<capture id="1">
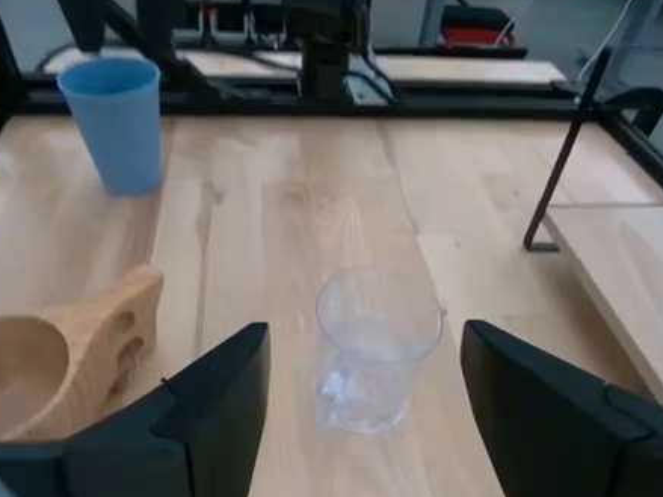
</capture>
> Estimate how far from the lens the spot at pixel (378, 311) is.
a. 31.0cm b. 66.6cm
a.
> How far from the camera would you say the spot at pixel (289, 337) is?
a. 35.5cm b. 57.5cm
a.
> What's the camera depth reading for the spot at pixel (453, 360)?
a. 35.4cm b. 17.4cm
a.
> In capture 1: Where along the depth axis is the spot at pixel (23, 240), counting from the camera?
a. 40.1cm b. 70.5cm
a.
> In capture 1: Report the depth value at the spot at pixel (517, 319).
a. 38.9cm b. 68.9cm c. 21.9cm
a.
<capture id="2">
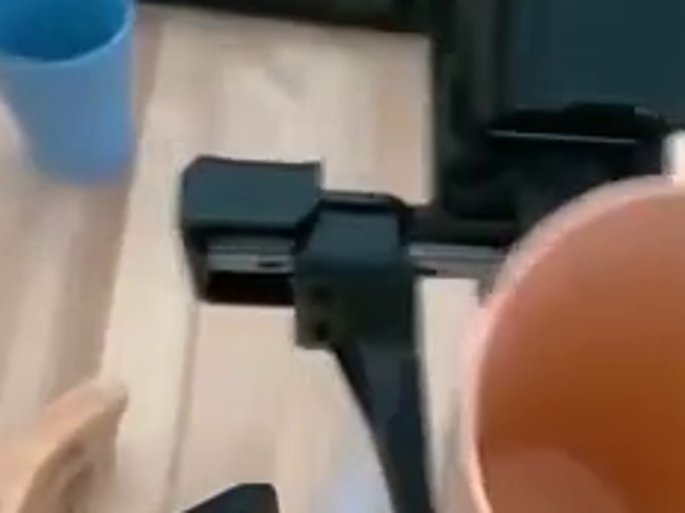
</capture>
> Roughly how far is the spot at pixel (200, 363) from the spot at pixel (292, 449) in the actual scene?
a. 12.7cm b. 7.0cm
b.
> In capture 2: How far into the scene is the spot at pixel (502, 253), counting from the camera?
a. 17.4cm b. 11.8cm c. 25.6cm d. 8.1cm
c.
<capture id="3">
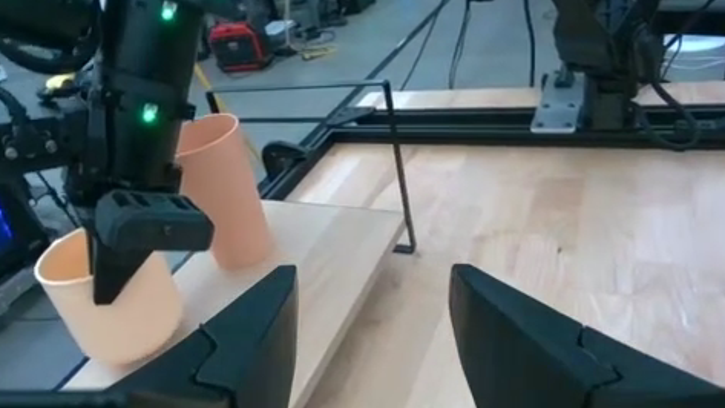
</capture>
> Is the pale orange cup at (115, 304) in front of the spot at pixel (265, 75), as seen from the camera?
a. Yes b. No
a.
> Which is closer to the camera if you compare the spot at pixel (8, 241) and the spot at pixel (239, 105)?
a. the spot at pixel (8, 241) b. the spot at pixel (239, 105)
a.
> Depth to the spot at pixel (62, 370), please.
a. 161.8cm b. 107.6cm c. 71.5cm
a.
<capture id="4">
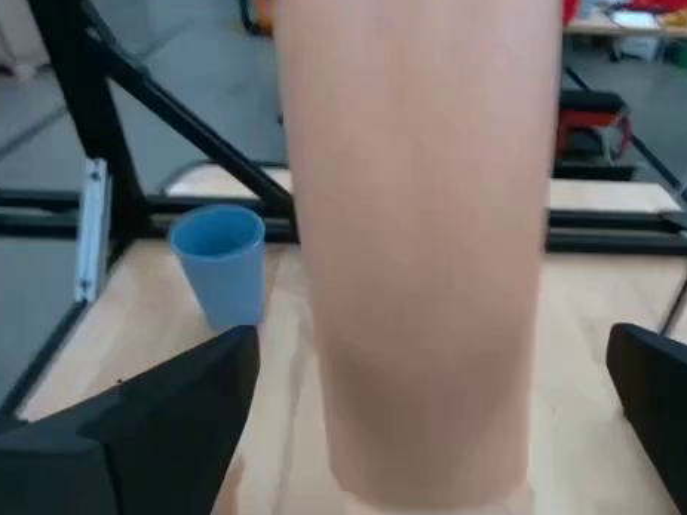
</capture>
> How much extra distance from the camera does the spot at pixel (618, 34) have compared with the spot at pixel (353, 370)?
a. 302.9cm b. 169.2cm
b.
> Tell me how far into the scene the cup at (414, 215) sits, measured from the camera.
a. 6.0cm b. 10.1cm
b.
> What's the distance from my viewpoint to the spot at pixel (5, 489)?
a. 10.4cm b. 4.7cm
b.
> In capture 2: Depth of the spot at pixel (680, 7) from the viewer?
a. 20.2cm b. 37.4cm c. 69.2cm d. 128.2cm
a.
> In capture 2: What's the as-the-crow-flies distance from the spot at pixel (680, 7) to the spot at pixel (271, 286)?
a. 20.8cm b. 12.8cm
b.
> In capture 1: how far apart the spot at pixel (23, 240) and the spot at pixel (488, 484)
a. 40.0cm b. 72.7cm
a.
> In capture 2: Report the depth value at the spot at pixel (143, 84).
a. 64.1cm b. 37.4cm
a.
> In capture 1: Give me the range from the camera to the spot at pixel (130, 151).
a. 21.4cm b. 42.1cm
b.
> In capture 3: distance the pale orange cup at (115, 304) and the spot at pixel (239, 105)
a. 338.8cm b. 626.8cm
a.
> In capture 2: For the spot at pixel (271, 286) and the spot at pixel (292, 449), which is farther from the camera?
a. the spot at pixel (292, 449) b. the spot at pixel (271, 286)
a.
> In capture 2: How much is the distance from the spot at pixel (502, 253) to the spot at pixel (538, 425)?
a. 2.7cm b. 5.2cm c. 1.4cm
b.
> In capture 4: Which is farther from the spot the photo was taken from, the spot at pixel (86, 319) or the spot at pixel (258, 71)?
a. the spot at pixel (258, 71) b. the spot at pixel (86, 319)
a.
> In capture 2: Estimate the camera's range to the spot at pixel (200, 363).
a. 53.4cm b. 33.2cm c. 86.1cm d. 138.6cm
a.
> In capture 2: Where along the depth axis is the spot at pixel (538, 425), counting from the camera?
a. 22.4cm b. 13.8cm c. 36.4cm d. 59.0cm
a.
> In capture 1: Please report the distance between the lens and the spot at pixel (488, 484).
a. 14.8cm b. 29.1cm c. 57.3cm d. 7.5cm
b.
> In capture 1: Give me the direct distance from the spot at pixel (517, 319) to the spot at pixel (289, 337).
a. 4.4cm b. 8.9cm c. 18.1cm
c.
